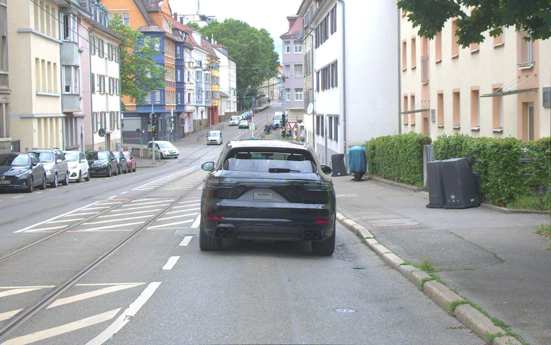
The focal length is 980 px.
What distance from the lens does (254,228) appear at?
1322 cm

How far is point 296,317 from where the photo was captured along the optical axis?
8.90 m

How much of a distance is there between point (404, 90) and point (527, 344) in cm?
4332

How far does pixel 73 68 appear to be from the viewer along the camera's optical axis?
62311 millimetres

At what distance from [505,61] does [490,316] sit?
22733 mm

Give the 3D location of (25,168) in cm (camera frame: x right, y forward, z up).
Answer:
(-889, 3517, 3)

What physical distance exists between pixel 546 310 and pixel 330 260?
5450mm

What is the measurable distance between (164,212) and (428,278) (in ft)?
39.8

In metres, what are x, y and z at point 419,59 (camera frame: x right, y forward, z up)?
(6.85, 46.09, 5.11)

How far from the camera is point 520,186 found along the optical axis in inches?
736

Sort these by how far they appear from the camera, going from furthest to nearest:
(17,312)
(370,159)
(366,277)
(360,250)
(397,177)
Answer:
(370,159) → (397,177) → (360,250) → (366,277) → (17,312)

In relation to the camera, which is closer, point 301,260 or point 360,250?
point 301,260

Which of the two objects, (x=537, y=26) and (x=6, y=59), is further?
(x=6, y=59)

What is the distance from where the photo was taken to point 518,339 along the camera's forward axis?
7539mm

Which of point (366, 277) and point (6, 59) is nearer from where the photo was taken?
point (366, 277)

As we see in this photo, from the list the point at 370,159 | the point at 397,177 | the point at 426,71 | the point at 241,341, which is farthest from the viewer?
the point at 426,71

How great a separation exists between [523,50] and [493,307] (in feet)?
66.5

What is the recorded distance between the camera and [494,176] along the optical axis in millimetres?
20011

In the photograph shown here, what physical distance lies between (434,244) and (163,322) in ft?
21.7

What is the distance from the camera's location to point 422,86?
4521 centimetres

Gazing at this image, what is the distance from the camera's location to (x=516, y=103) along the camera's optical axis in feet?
94.7

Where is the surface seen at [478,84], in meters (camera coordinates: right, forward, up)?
(7.02, 33.66, 2.85)

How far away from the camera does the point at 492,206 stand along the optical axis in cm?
1996
